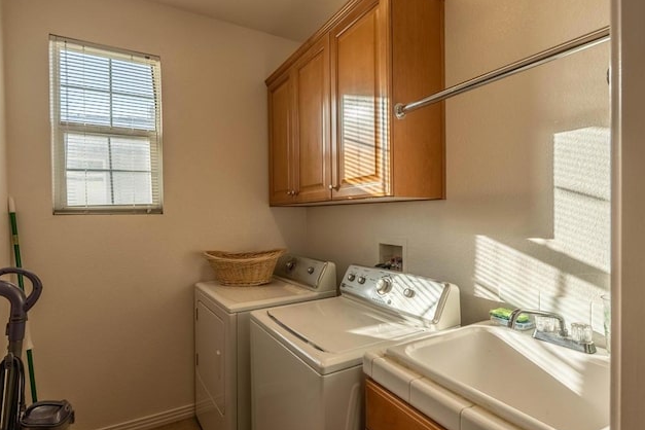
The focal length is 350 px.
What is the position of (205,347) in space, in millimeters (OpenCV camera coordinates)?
(-687, 775, 2049)

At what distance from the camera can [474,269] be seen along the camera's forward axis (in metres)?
1.47

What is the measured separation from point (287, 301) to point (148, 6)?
1.98 m

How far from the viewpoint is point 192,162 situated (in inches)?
89.9

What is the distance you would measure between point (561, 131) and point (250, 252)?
1.93m

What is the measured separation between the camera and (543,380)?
1039 mm

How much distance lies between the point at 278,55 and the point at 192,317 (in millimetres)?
1952

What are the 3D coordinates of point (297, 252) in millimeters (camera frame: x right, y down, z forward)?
(-190, 290, 2695)

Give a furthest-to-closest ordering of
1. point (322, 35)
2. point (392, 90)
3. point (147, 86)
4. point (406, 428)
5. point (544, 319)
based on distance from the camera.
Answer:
point (147, 86), point (322, 35), point (392, 90), point (544, 319), point (406, 428)

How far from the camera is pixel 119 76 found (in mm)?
2098

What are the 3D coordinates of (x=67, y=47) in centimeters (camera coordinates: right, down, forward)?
(-143, -94, 197)

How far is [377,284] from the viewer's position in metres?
1.66

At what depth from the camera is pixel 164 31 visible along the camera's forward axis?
220cm

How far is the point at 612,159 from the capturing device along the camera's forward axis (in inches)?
14.8

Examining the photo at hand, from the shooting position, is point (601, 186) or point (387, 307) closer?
point (601, 186)

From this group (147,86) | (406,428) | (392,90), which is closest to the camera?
(406,428)

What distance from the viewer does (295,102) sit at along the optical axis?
2.12m

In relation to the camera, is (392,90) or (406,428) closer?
(406,428)

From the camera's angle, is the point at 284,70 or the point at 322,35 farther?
the point at 284,70

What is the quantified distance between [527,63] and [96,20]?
2270mm

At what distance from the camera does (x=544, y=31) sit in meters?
1.22

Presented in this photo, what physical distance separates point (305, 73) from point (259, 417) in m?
1.77

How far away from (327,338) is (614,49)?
1.14 metres
